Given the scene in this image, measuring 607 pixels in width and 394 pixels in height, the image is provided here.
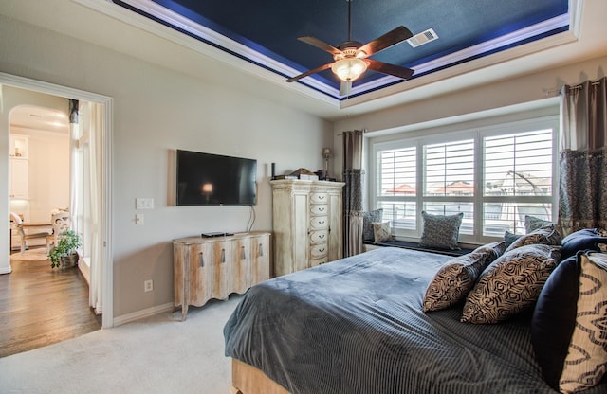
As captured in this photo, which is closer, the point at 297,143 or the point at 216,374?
the point at 216,374

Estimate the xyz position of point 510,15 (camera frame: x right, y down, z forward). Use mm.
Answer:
(1935, -1696, 2615)

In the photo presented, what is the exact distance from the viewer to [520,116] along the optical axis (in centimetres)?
354

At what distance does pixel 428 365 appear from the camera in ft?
3.40

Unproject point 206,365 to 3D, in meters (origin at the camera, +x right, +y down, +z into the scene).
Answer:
(-0.74, 1.28, 2.12)

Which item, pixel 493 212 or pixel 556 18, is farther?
pixel 493 212

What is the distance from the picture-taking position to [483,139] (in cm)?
382

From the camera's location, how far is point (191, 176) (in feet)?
10.5

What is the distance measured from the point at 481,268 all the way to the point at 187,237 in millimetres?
2875

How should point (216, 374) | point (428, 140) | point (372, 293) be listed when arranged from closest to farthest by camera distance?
point (372, 293)
point (216, 374)
point (428, 140)

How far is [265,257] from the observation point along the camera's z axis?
3609 millimetres

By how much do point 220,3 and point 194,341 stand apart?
117 inches

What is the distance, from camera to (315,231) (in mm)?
4191

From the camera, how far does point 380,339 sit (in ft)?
3.89

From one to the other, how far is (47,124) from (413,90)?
770cm

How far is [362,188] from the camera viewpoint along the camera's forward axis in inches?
183

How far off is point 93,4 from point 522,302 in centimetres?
331

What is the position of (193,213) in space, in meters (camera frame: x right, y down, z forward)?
(-1.30, 0.19, 3.29)

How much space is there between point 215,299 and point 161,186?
4.83 ft

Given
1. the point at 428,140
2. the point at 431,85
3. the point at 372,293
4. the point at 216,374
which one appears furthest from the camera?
the point at 428,140

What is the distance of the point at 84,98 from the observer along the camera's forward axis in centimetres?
260

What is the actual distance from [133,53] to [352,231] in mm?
3663

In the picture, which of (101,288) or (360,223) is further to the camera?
(360,223)
